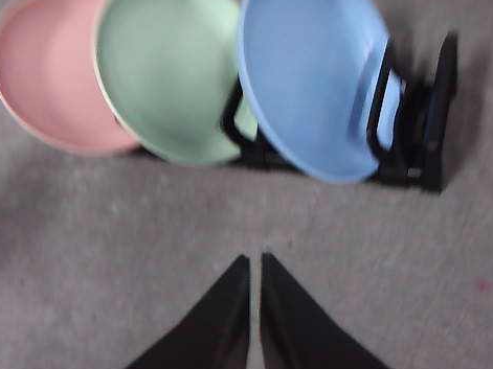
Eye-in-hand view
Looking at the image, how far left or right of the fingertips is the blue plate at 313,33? 5.3 cm to the right
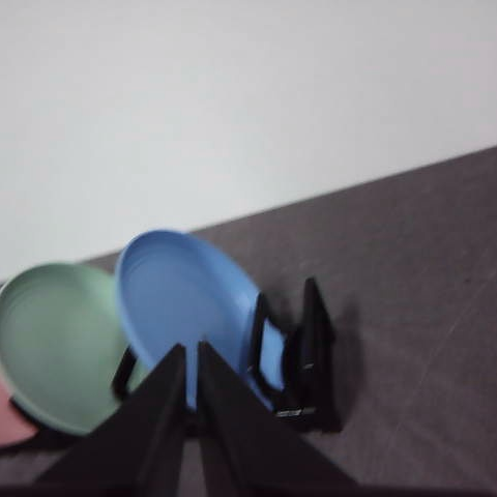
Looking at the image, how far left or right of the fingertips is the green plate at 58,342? 13.8 cm to the left
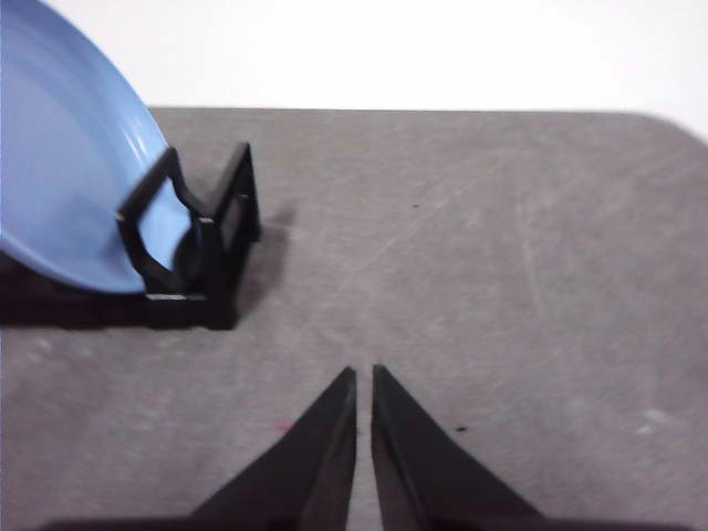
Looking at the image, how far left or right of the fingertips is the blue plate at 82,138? 19.3 cm to the left
